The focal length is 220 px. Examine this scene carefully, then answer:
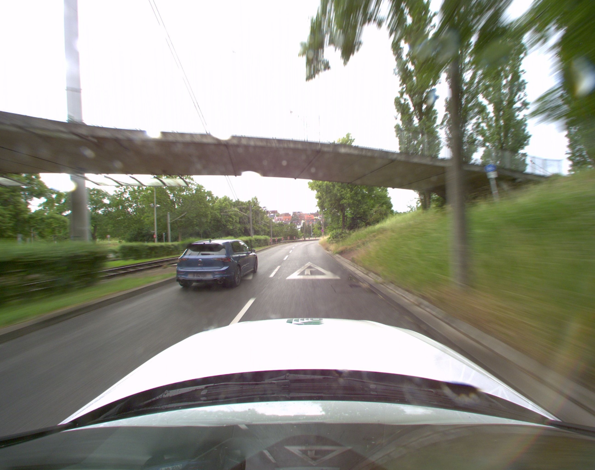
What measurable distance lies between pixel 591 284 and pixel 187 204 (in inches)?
2109

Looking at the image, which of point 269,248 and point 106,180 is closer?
point 106,180

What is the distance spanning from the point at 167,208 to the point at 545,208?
51.2m

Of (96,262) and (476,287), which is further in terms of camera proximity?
(96,262)

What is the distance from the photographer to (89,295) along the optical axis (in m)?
5.64

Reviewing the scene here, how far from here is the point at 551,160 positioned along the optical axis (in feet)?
49.2

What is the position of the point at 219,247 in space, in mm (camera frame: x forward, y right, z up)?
(6097, -2252, -375)

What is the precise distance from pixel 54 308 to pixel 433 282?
780cm

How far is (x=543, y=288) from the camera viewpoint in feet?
8.38

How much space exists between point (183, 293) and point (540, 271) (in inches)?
263

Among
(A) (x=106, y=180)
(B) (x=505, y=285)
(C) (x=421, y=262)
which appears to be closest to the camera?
(B) (x=505, y=285)

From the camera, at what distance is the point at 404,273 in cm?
559

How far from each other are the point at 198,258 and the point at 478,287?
5796 mm

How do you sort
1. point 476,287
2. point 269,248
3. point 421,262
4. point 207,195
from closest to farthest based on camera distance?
1. point 476,287
2. point 421,262
3. point 269,248
4. point 207,195

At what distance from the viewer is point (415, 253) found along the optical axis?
20.7ft

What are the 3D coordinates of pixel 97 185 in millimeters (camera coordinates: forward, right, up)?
(13242, -12139, 2816)

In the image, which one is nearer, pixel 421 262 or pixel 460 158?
pixel 460 158

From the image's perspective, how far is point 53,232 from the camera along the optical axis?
3131 cm

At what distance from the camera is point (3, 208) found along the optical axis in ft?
87.1

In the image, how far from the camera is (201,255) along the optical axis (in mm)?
5695

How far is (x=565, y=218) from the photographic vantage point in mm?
4695

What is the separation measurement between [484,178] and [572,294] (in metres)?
14.2

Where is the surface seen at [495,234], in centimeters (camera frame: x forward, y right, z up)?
(490, 427, -2)
